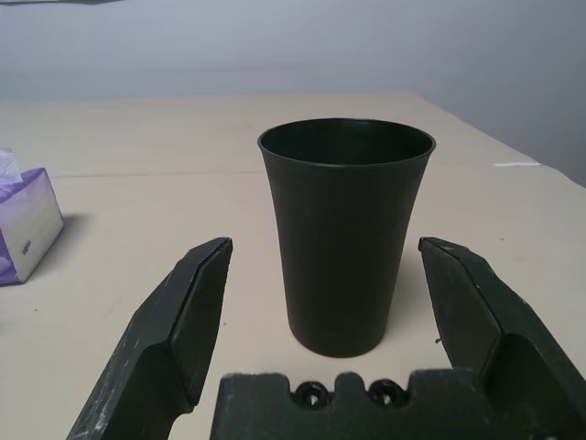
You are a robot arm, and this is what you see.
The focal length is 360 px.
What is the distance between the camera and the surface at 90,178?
46.4 centimeters
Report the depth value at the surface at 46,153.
56.0 centimeters
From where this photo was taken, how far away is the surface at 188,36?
92.4 centimeters
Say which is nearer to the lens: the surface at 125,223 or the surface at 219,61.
the surface at 125,223
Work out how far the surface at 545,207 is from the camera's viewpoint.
36.6 centimeters
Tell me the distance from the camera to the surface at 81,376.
19.5 centimeters
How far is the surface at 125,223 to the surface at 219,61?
73.7 centimeters
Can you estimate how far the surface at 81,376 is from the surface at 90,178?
33.5 centimeters
